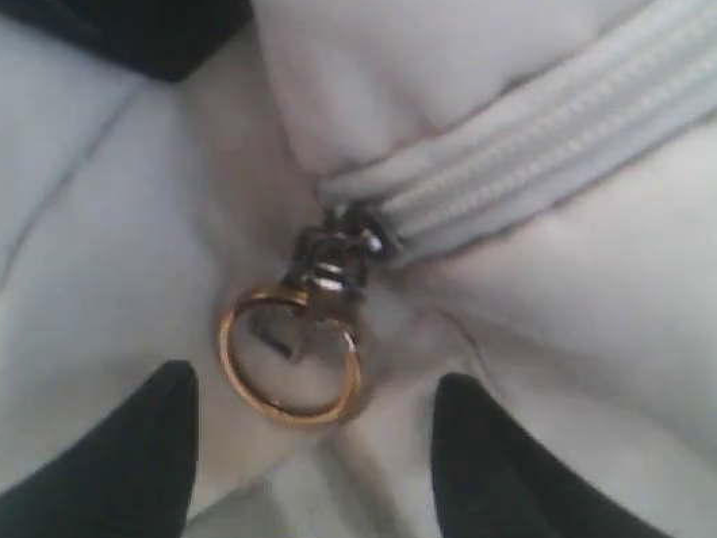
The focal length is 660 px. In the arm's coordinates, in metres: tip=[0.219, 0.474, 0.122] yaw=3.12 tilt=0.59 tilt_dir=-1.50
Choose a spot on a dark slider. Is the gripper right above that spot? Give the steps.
Dark slider: at (337, 260)
Spot straight below the gripper: (311, 415)
Error right in the picture ≈ 0.004 m
Error up in the picture ≈ 0.024 m
Picture right, in the arm's axes = (cos(yaw), sin(yaw)) = (cos(3.12), sin(3.12)) = (-1.000, 0.022)
Picture up, in the arm's axes = (-sin(yaw), cos(yaw)) = (-0.022, -1.000)
Move = error right × picture right + error up × picture up = 0.004 × (-1.000, 0.022) + 0.024 × (-0.022, -1.000) = (-0.005, -0.024) m
Goal = tip + move = (0.219, 0.474) + (-0.005, -0.024) = (0.214, 0.450) m
Distance to move = √((-0.005)² + (-0.024)²) = 0.025 m
Lined up (within 0.02 m)? 0.025 ≥ 0.02, so no
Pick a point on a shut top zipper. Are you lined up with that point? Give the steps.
Shut top zipper: at (560, 145)
Spot straight below the gripper: (311, 415)
Error right in the picture ≈ 0.035 m
Error up in the picture ≈ 0.038 m
Picture right, in the arm's axes = (cos(yaw), sin(yaw)) = (cos(3.12), sin(3.12)) = (-1.000, 0.022)
Picture up, in the arm's axes = (-sin(yaw), cos(yaw)) = (-0.022, -1.000)
Move = error right × picture right + error up × picture up = 0.035 × (-1.000, 0.022) + 0.038 × (-0.022, -1.000) = (-0.036, -0.037) m
Goal = tip + move = (0.219, 0.474) + (-0.036, -0.037) = (0.183, 0.437) m
Distance to move = √((-0.036)² + (-0.037)²) = 0.052 m
Lined up (within 0.02 m)? 0.052 ≥ 0.02, so no
